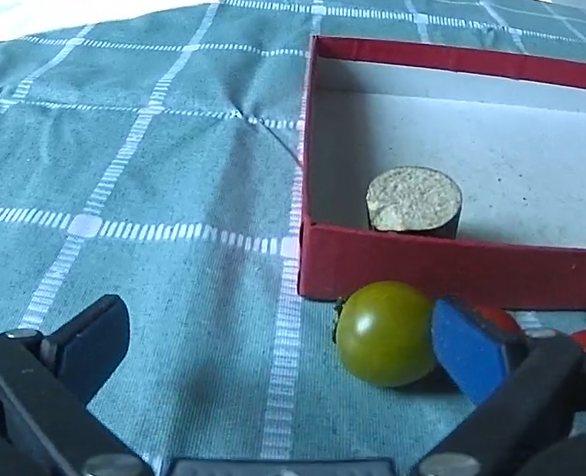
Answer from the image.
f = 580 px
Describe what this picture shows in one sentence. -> A gripper with blue-padded fingers is over a teal cloth with white checked lines, near a green tomato, some partly hidden red items, and a red-rimmed box with a white interior holding a short cylindrical object with a speckled top.
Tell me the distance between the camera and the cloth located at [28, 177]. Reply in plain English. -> The z-distance from the camera to the cloth located at [28, 177] is 25.0 centimetres.
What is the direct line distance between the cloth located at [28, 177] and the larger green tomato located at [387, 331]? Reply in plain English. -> The segment joining the cloth located at [28, 177] and the larger green tomato located at [387, 331] has a length of 18.4 centimetres.
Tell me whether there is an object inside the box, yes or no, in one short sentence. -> Yes, there is an object inside the box.
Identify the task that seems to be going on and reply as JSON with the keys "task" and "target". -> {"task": "possibly picking up or placing an item beside the box", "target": "unclear, perhaps the green tomato or a red item near the gripper"}
